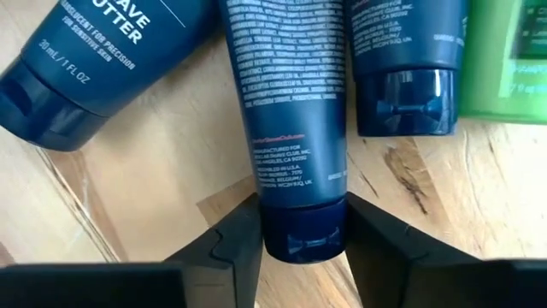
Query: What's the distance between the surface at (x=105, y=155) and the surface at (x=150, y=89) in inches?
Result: 1.3
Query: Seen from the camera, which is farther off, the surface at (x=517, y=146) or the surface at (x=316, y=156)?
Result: surface at (x=517, y=146)
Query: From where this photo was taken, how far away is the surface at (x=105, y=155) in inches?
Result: 4.3
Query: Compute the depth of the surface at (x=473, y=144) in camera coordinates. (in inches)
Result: 3.9
